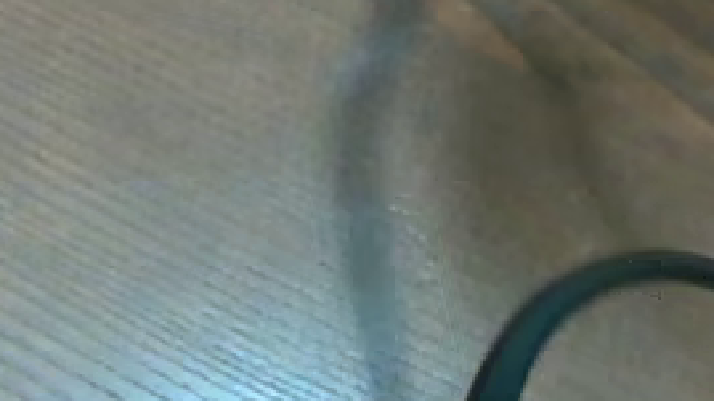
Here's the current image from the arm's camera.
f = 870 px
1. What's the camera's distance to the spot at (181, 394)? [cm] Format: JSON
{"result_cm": 24.0}
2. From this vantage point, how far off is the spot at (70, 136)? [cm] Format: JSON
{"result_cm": 24.7}
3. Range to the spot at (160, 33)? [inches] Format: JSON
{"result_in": 9.7}
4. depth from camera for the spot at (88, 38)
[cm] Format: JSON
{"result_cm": 24.8}
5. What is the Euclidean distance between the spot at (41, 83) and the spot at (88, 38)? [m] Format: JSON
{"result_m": 0.018}
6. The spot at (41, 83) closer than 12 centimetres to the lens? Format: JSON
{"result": false}
